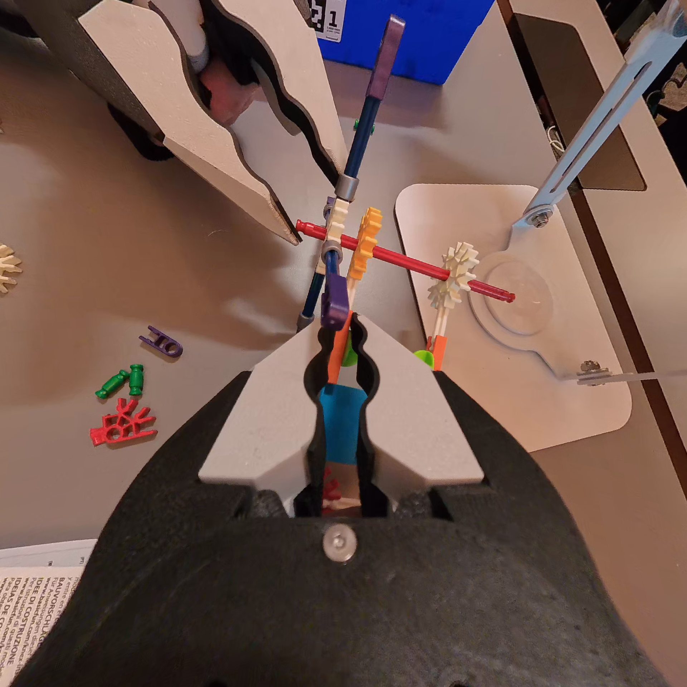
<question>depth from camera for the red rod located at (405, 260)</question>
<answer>The estimated depth of the red rod located at (405, 260) from the camera is 0.152 meters.</answer>
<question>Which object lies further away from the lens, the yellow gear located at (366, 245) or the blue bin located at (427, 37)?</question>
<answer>Of the yellow gear located at (366, 245) and the blue bin located at (427, 37), the more distant from the viewpoint is the blue bin.</answer>
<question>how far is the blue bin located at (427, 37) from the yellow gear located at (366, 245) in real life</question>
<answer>As the crow flies, the yellow gear located at (366, 245) to the blue bin located at (427, 37) is 0.254 meters.</answer>
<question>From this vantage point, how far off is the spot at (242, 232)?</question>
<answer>The spot at (242, 232) has a depth from the camera of 0.207 meters.</answer>
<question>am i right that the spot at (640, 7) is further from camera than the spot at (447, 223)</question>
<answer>Yes.</answer>
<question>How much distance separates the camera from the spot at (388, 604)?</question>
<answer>The estimated depth of the spot at (388, 604) from the camera is 0.043 meters.</answer>
